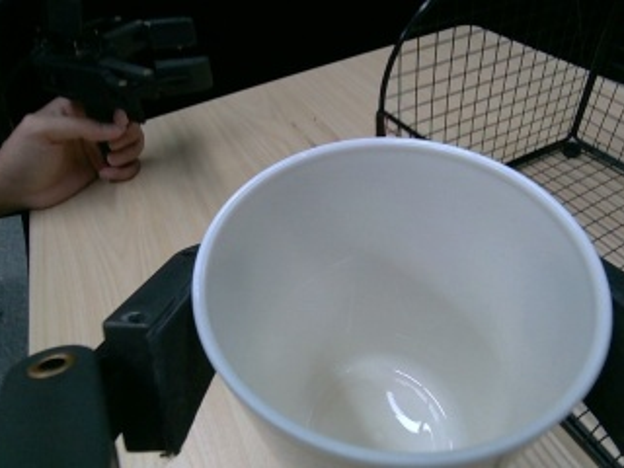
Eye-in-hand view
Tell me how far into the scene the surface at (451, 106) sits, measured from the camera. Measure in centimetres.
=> 45.2 centimetres
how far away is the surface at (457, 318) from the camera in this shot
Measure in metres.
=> 0.099 metres
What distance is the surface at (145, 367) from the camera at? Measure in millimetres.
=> 65 millimetres
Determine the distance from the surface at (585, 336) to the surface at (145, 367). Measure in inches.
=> 2.6 inches
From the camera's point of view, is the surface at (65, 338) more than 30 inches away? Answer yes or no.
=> no
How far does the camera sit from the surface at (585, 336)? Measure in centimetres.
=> 6.2 centimetres
